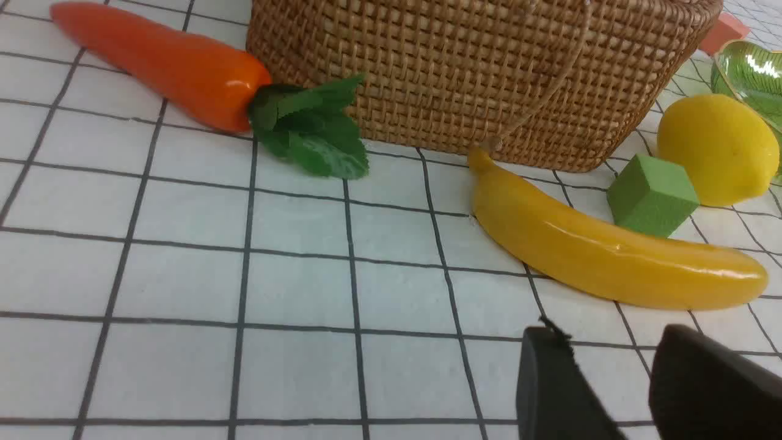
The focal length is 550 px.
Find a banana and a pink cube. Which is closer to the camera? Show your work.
Banana: pixel (639, 269), depth ≈ 27.9 cm
Pink cube: pixel (729, 29), depth ≈ 58.4 cm
Compare the depths: 27.9 < 58.4
Answer: banana
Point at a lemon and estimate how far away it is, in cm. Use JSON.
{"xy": [715, 136], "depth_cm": 34.7}
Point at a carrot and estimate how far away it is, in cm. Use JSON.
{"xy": [208, 75], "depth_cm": 28.9}
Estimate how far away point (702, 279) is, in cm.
28.5
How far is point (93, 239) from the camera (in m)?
0.242
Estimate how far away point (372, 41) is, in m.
0.277
